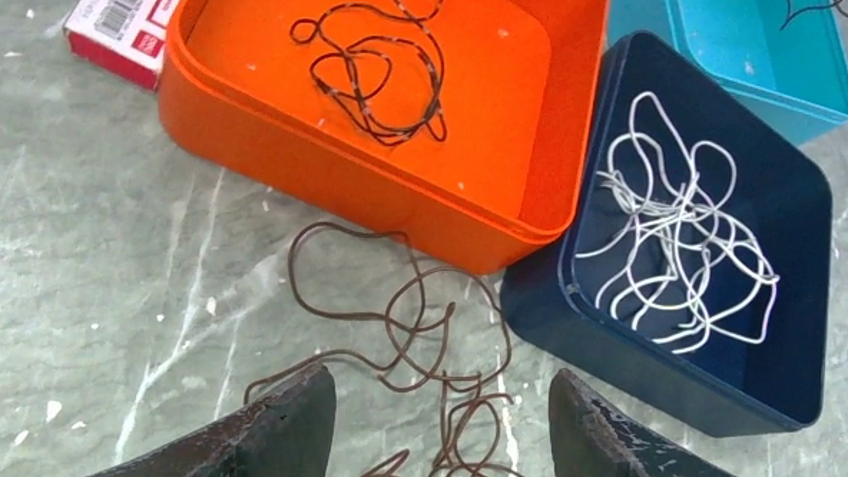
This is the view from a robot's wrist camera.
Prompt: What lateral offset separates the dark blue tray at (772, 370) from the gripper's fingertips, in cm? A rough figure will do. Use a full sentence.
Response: To be in line with the dark blue tray at (772, 370), the fingertips should slide 19 cm to the right.

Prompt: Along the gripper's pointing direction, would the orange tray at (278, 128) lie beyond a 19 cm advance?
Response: no

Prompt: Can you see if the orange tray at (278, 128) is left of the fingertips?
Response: yes

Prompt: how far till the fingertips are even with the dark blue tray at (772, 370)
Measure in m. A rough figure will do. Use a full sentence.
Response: The gripper's remaining advance to be level with the dark blue tray at (772, 370) is 0.13 m.

